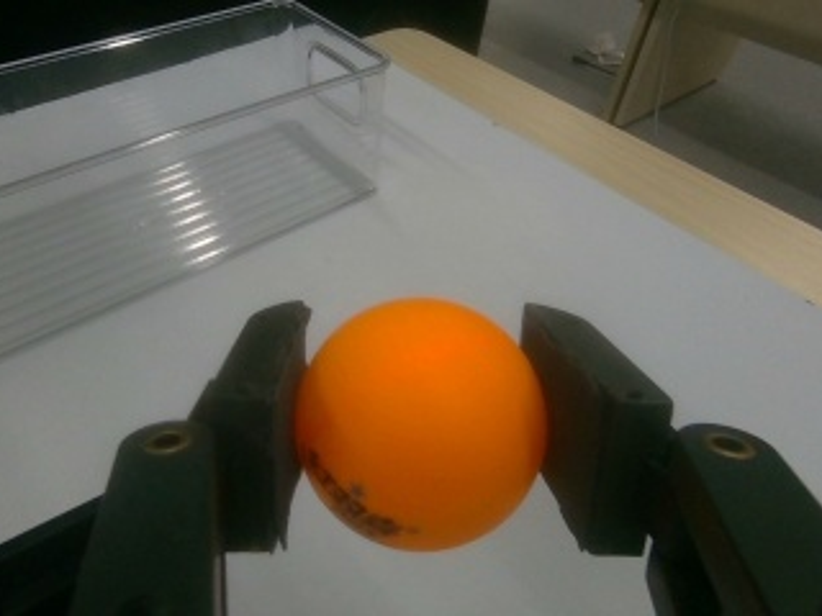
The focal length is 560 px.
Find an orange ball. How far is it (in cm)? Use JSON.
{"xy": [419, 419], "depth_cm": 7.4}
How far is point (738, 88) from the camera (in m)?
1.830
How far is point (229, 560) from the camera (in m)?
0.180
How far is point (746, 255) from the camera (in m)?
0.313
